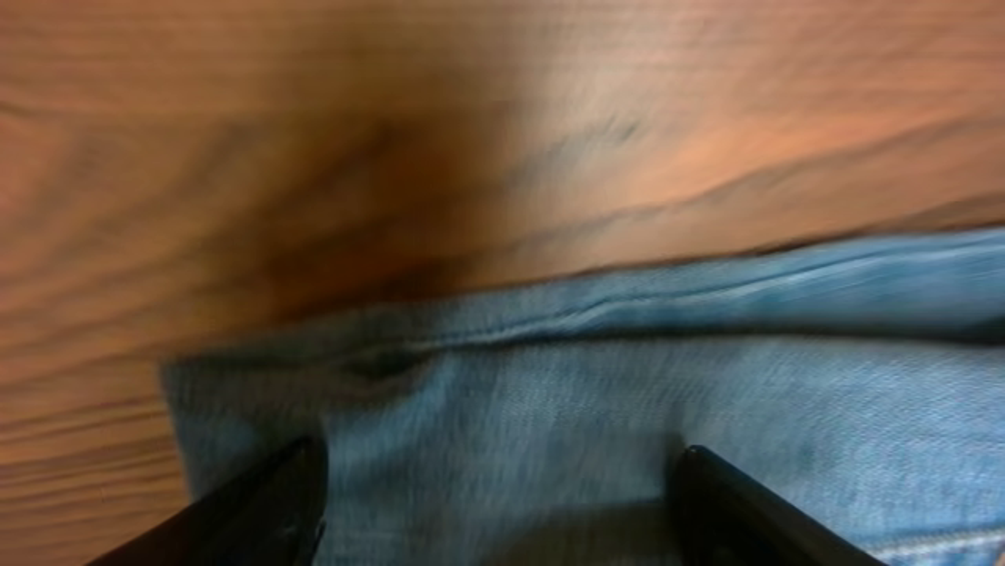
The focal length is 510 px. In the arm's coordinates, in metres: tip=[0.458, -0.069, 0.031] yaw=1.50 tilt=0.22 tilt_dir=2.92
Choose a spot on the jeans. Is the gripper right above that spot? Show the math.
Jeans: pixel (504, 406)
Where the gripper would land: (496, 396)
Offset right in the image ≈ 0.002 m
Offset up in the image ≈ -0.003 m
Image right, in the arm's axes = (cos(yaw), sin(yaw)) = (cos(1.50), sin(1.50)) = (0.071, 0.997)
Image up, in the arm's axes = (-sin(yaw), cos(yaw)) = (-0.997, 0.071)
Move = offset right × image right + offset up × image up = 0.002 × (0.071, 0.997) + (-0.003) × (-0.997, 0.071) = (0.003, 0.002) m
Target = tip + move = (0.458, -0.069) + (0.003, 0.002) = (0.461, -0.067) m
Distance to move = √(0.003² + 0.002²) = 0.004 m
Lined up (within 0.02 m)? 0.004 < 0.02, so yes
